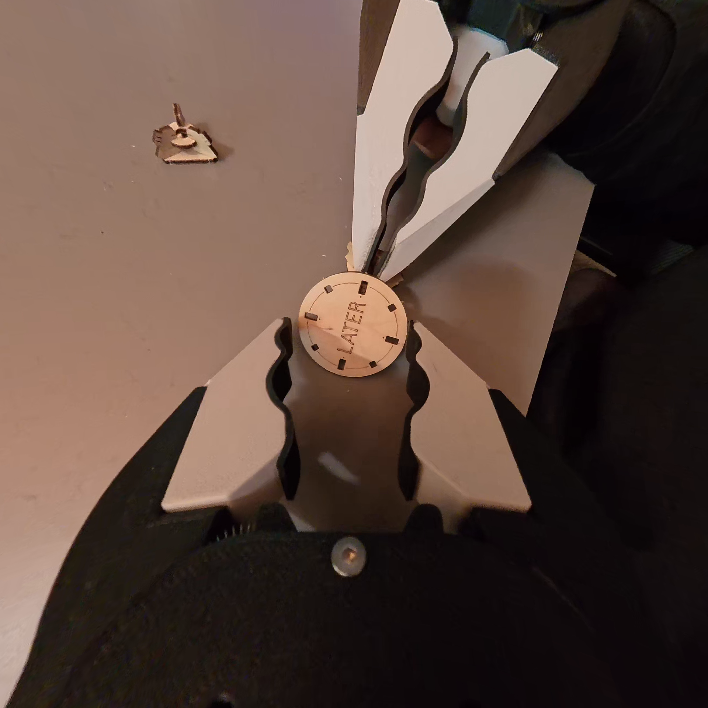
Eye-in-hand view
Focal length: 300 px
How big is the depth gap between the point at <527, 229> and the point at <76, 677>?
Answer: 17.1 cm.
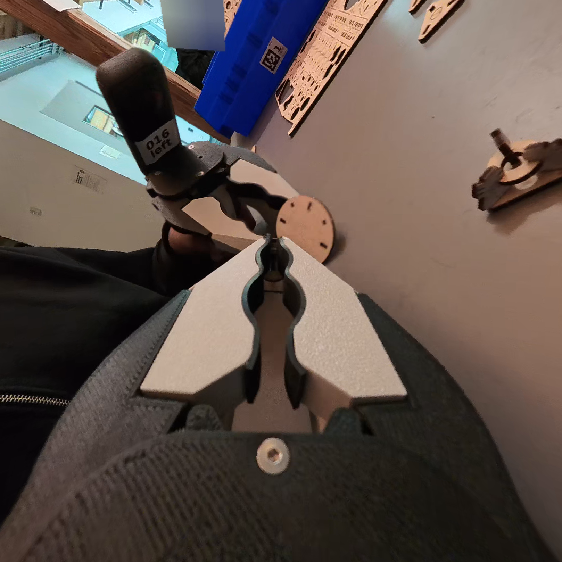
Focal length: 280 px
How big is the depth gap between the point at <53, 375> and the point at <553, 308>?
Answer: 15.3 cm.
